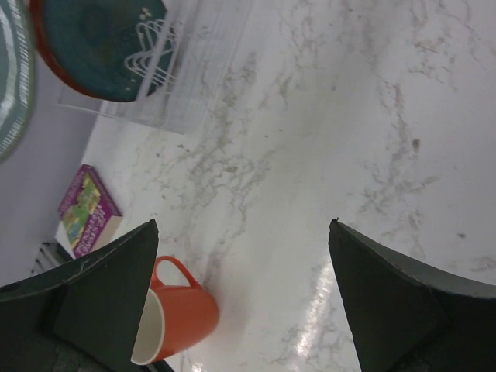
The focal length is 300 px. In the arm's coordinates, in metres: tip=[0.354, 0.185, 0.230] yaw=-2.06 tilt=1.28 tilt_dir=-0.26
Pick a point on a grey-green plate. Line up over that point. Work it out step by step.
Grey-green plate: at (12, 111)
Spot straight below the gripper: (366, 260)
Offset right in the picture ~ -0.143 m
Offset up in the picture ~ 0.087 m
Picture right, in the arm's axes = (cos(yaw), sin(yaw)) = (cos(-2.06), sin(-2.06)) = (-0.470, -0.883)
Picture up, in the arm's axes = (-sin(yaw), cos(yaw)) = (0.883, -0.470)
Move = offset right * picture right + offset up * picture up = -0.143 * (-0.470, -0.883) + 0.087 * (0.883, -0.470) = (0.144, 0.085) m
Goal = tip + move = (0.354, 0.185) + (0.144, 0.085) = (0.498, 0.270) m
Distance to move = sqrt(0.144**2 + 0.085**2) = 0.167 m
Already lined up (within 0.02 m)? 0.167 >= 0.02, so no
